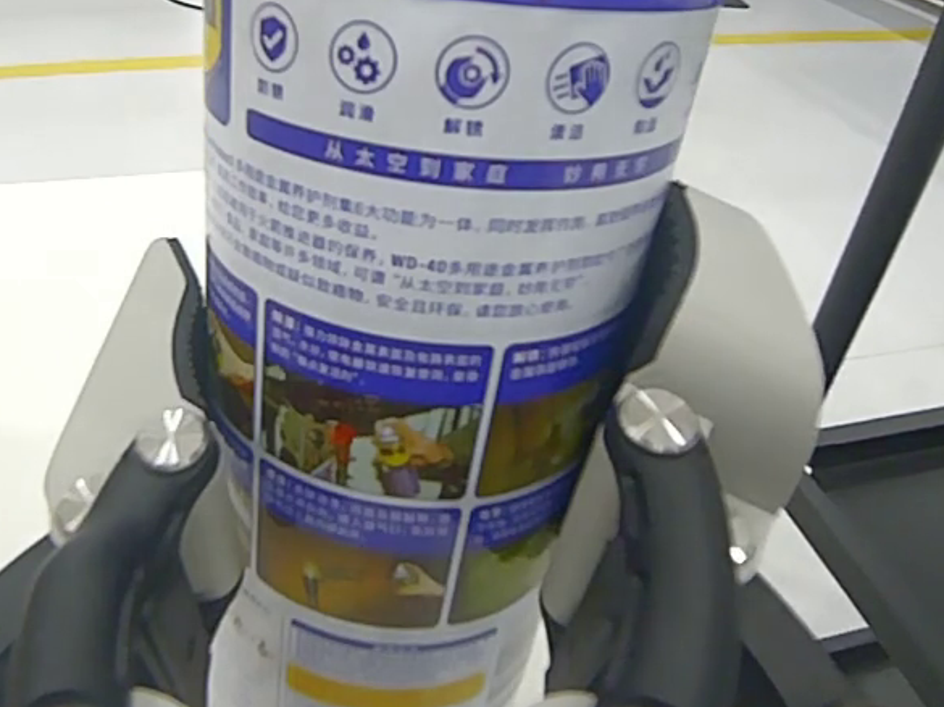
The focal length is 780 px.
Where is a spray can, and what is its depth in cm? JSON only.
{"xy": [462, 0], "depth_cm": 6.9}
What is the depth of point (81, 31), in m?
2.313
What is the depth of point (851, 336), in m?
0.454
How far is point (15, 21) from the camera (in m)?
2.373
